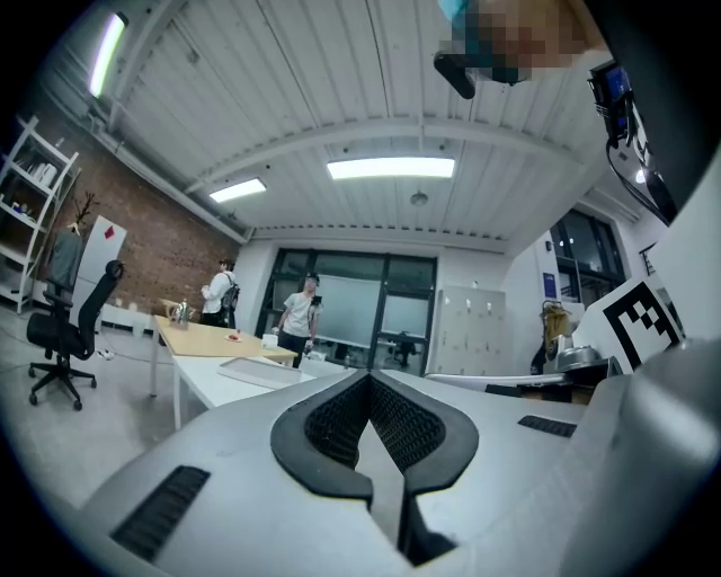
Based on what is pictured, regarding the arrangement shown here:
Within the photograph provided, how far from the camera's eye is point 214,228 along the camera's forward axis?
292.1 cm

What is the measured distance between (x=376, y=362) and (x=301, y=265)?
249.0cm

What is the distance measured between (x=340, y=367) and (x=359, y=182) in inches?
107.86

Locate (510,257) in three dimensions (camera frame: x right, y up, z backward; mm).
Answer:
(2535, 504, -2378)

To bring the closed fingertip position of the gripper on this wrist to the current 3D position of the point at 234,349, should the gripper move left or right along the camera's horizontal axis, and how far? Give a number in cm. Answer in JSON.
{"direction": "left", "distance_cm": 89.5}

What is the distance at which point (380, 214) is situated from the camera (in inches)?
100.67

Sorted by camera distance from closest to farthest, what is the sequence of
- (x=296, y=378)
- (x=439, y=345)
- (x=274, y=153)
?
(x=296, y=378)
(x=274, y=153)
(x=439, y=345)

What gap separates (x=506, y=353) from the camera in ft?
6.683

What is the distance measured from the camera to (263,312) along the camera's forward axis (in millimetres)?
3312

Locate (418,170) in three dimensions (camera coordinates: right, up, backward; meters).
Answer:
(0.482, 1.021, -1.291)

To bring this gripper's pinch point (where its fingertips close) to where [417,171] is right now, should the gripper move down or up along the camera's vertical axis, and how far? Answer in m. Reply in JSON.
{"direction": "up", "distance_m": 1.070}

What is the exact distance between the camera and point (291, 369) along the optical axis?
33.33 inches

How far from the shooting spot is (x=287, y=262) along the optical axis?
3.674 metres

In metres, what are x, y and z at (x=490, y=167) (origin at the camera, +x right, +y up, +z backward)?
(1.326, 1.249, -1.314)

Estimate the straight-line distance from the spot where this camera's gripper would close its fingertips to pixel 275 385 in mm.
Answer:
704

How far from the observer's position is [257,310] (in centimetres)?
323.2

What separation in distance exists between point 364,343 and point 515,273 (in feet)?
9.367

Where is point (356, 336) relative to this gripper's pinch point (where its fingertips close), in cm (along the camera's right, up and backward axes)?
(-13.1, -81.8, -279.7)

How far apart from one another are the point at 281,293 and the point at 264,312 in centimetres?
55.5

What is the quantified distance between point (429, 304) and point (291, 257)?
307.9 cm

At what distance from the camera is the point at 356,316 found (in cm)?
301.1

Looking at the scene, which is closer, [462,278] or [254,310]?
[462,278]

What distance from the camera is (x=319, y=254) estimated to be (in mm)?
3577

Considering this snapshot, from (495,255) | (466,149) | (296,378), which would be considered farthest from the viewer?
(495,255)

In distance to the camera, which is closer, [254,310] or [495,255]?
[495,255]

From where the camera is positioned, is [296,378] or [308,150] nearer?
[296,378]

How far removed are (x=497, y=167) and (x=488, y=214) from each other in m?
0.811
